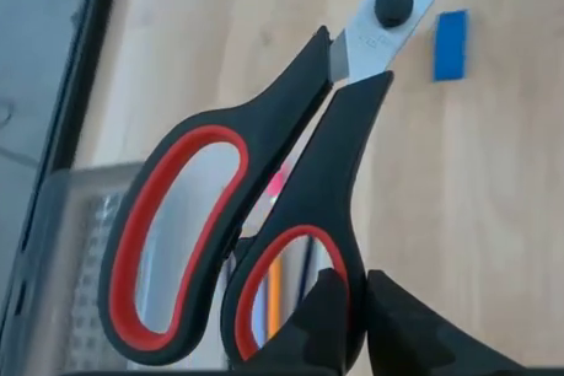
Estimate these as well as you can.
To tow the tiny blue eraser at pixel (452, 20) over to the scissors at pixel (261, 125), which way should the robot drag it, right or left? left
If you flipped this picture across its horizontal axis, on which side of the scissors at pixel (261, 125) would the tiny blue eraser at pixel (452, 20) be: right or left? right
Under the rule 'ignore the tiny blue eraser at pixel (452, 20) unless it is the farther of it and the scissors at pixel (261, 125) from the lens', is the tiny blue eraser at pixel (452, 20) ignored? no
